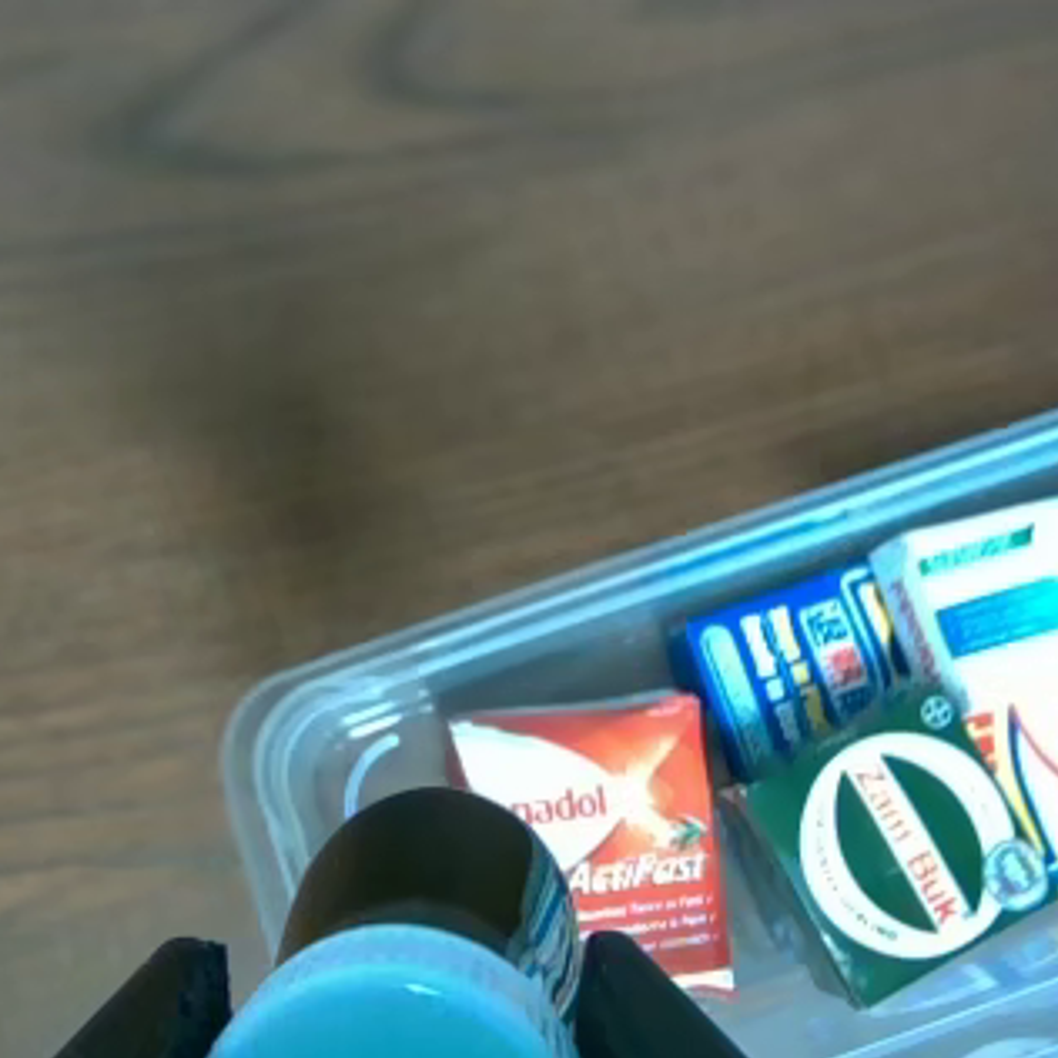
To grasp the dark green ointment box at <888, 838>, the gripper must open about 2.4 inches.
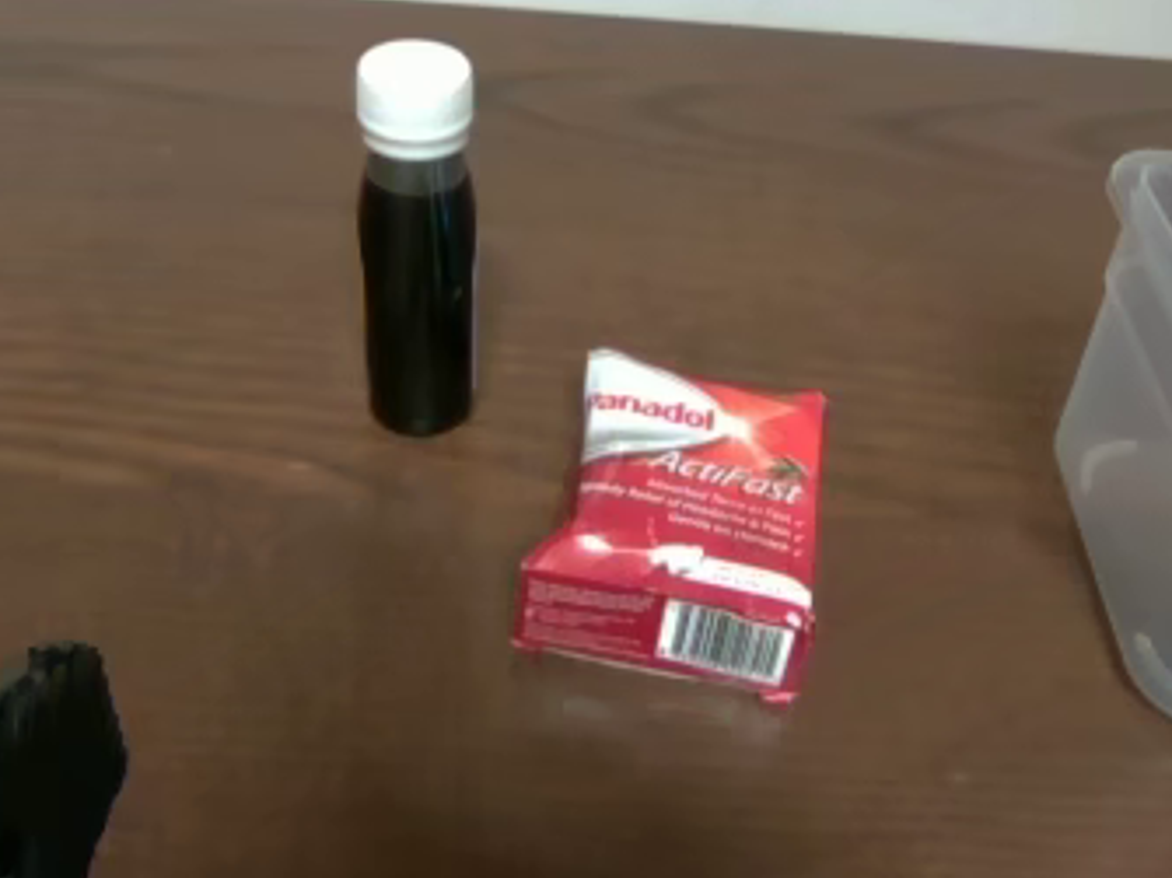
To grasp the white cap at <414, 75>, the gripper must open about 1.1 inches.
